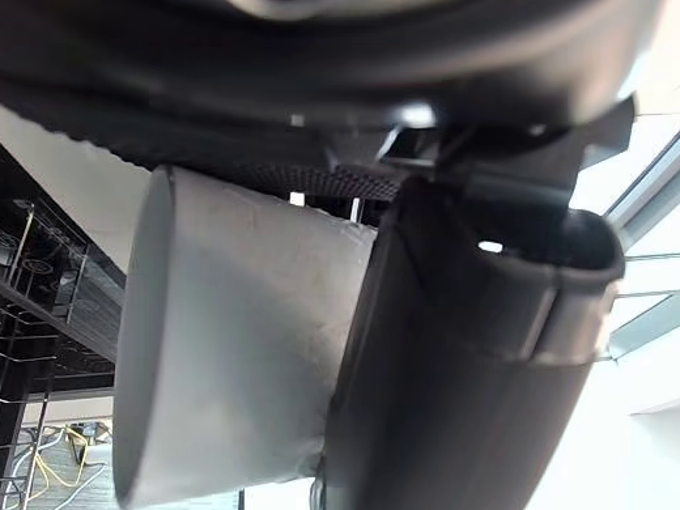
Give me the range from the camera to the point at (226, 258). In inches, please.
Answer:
It's roughly 3.2 inches from the lens.
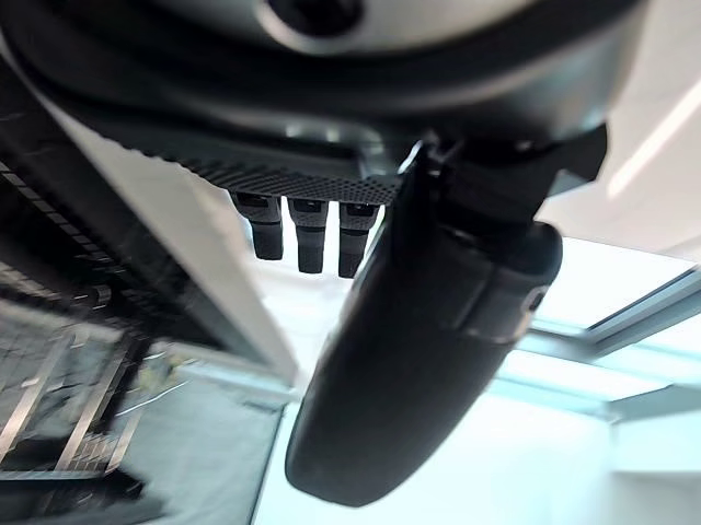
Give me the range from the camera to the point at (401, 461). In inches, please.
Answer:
It's roughly 2.9 inches from the lens.
